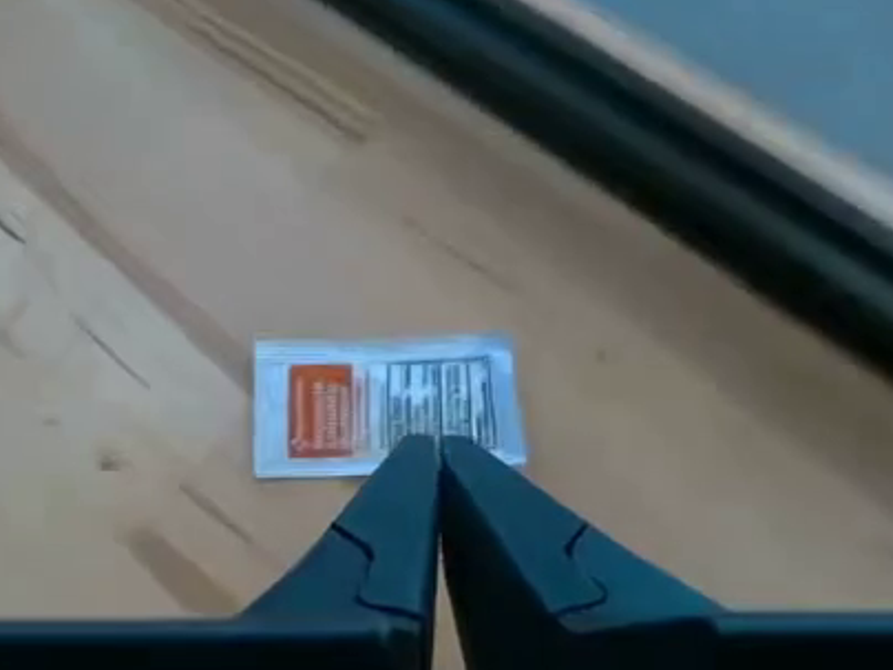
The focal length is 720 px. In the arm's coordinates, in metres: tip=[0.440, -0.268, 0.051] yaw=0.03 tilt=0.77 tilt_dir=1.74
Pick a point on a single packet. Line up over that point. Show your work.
Single packet: at (385, 407)
Where the gripper would land: (456, 518)
Offset right in the image ≈ -0.015 m
Offset up in the image ≈ 0.024 m
Image right, in the arm's axes = (cos(yaw), sin(yaw)) = (cos(0.03), sin(0.03)) = (1.000, 0.030)
Image up, in the arm's axes = (-sin(yaw), cos(yaw)) = (-0.030, 1.000)
Move = offset right × image right + offset up × image up = -0.015 × (1.000, 0.030) + 0.024 × (-0.030, 1.000) = (-0.016, 0.024) m
Goal = tip + move = (0.440, -0.268) + (-0.016, 0.024) = (0.424, -0.244) m
Distance to move = √((-0.016)² + 0.024²) = 0.029 m
Lined up before moving (within 0.02 m)? 0.029 ≥ 0.02, so no
